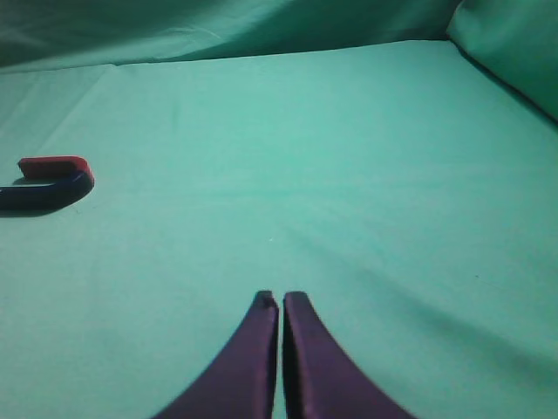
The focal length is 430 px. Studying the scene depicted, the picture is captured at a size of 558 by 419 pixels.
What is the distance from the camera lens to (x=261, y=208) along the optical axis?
374 millimetres

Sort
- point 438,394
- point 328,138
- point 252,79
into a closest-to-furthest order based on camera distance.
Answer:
point 438,394 → point 328,138 → point 252,79

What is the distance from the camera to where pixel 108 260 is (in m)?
0.334

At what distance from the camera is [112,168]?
0.446m

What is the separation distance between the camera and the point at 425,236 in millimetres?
330

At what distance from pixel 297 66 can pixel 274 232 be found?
36.6 centimetres

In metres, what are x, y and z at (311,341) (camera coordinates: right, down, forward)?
(0.006, 0.030, 0.087)

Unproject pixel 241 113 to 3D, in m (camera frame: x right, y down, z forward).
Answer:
(-0.049, -0.100, 0.530)

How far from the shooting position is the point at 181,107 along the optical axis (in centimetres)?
55.6

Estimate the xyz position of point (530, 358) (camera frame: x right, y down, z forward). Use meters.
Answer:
(0.141, 0.093, 0.243)

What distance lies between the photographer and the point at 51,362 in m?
0.262

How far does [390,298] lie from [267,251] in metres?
0.097

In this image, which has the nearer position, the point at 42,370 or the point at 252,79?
the point at 42,370

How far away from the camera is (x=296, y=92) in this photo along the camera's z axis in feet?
1.859

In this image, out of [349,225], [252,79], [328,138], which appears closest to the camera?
[349,225]

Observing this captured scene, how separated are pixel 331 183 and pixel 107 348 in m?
0.227

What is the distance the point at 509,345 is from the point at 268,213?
198mm

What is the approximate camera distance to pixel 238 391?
0.069m

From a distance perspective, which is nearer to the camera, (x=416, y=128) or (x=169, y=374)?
(x=169, y=374)

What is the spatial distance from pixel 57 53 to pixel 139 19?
16.4 cm

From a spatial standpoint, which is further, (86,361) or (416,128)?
(416,128)

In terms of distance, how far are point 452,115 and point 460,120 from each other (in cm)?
1.5

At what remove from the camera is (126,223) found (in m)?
0.369
